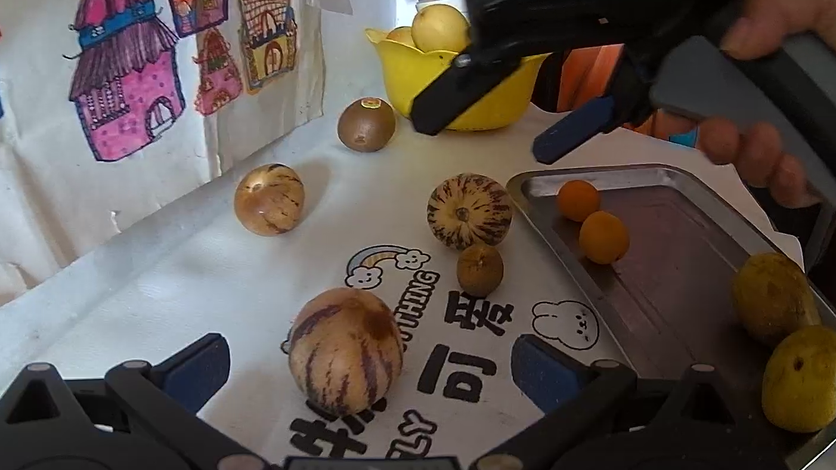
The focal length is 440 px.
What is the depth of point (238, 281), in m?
0.25
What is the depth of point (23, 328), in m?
0.18
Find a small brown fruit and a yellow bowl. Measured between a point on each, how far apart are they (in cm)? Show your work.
Small brown fruit: at (268, 197), depth ≈ 27.5 cm
Yellow bowl: at (411, 71), depth ≈ 42.6 cm
Offset across the image ≈ 17.6 cm
Depth offset = 42.6 − 27.5 = 15.1 cm
Straight-line distance = √(offset across the image² + depth offset²) = √(17.6² + 15.1²) = 23.2 cm
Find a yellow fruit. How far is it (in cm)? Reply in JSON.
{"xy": [440, 28], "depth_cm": 37.3}
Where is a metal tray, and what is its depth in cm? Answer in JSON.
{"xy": [662, 302], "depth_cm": 22.8}
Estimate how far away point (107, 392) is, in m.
0.08
